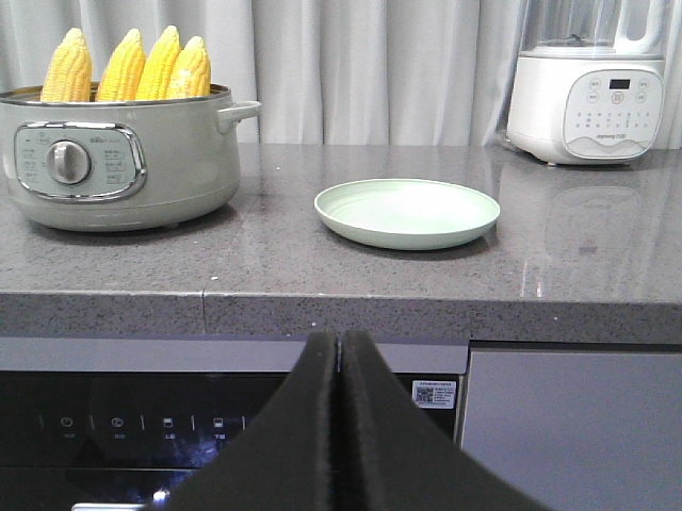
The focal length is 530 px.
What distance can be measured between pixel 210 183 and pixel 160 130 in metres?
0.078

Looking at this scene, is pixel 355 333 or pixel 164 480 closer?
pixel 355 333

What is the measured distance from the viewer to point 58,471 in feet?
1.715

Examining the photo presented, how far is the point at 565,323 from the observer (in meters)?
0.440

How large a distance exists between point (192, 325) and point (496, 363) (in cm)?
26.4

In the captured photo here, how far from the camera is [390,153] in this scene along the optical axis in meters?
0.958

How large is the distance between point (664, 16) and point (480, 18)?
0.292 meters

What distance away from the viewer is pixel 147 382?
0.485 m

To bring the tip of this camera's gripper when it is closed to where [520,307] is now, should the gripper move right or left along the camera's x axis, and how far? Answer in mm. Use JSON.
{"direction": "right", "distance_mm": 147}

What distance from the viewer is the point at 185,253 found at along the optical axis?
0.512 m

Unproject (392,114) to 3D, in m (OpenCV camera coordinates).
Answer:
(0.102, -0.243, 1.024)

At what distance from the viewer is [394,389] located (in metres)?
0.092

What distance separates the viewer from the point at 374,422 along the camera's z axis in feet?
0.265

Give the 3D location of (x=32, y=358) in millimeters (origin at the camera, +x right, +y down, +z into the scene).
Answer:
(-271, 104, 473)

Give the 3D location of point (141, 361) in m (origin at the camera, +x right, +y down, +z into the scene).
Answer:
(-0.176, 0.108, 0.473)

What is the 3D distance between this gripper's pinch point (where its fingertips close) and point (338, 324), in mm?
325

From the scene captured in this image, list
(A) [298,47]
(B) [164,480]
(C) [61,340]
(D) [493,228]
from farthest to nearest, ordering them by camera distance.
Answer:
(A) [298,47]
(D) [493,228]
(B) [164,480]
(C) [61,340]

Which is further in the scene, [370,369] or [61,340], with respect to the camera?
[61,340]

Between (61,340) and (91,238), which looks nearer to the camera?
(61,340)

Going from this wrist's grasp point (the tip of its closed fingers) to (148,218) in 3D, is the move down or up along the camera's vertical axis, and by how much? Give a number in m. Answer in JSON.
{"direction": "up", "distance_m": 0.051}

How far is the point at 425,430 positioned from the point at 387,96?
3.184ft

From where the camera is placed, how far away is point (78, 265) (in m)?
0.485

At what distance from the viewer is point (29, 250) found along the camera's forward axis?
0.516 metres

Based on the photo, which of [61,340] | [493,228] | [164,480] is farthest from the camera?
[493,228]

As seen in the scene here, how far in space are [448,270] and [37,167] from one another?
38.9cm

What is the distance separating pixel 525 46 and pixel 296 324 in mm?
732

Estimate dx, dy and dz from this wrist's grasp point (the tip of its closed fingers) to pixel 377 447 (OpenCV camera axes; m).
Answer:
(0.005, -0.001, -0.047)
